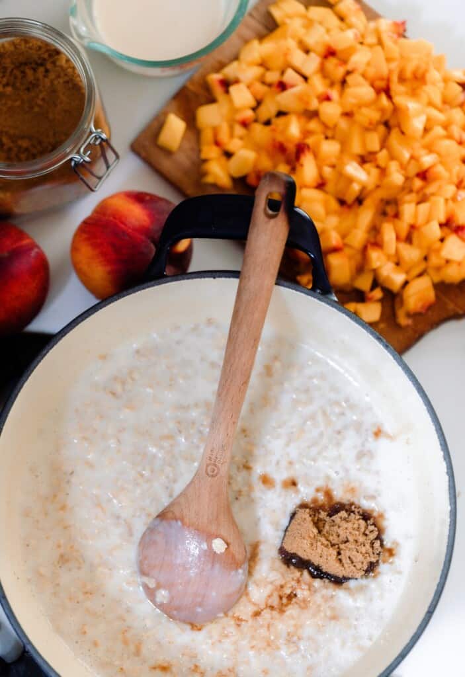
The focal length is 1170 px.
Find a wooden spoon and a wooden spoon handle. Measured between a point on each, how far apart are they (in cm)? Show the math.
Wooden spoon: pixel (202, 511), depth ≈ 76.9 cm
Wooden spoon handle: pixel (247, 318), depth ≈ 70.7 cm
Offset across the image ≈ 13.0 cm
Depth offset = 76.9 - 70.7 = 6.2 cm
Total distance = √(offset across the image² + depth offset²) = √(13.0² + 6.2²) = 14.4 cm
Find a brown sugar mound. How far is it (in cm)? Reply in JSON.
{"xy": [332, 542], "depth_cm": 79.2}
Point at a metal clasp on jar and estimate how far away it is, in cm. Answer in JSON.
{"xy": [86, 160], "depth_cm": 79.3}
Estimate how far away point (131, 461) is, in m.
0.81
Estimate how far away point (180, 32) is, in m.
0.86
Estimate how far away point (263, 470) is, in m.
0.81
